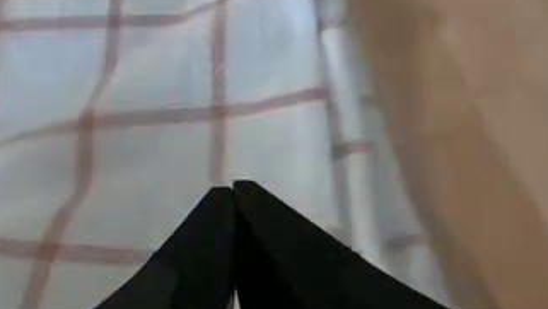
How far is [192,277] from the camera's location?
0.219 feet

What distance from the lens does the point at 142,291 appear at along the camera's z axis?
0.206 feet

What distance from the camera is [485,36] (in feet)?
0.865

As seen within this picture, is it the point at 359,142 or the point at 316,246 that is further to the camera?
the point at 359,142

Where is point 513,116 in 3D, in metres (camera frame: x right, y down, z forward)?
(0.093, -0.016, 0.235)

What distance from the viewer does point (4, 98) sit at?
0.863 feet

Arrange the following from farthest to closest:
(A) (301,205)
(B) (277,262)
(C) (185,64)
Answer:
(C) (185,64)
(A) (301,205)
(B) (277,262)

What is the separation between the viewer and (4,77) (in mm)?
269

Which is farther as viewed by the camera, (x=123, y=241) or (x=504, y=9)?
(x=504, y=9)

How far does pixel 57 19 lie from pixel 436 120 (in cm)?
19.9

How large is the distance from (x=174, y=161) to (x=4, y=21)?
5.55 inches

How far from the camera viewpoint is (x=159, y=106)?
9.86 inches

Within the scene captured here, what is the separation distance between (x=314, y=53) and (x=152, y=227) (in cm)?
10.4

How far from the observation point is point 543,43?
0.842 ft

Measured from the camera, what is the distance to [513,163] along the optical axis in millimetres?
222

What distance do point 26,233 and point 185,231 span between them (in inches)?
6.39

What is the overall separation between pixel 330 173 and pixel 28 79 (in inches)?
6.38

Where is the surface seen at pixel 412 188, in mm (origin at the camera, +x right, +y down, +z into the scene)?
(51, 12, 219)

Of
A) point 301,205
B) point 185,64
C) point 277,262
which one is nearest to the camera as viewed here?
point 277,262

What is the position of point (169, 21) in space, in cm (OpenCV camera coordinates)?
(-5.5, -7.0, 28.1)

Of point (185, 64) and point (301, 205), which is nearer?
point (301, 205)

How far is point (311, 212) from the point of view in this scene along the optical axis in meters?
0.210

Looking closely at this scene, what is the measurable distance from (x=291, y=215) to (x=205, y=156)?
0.148 m
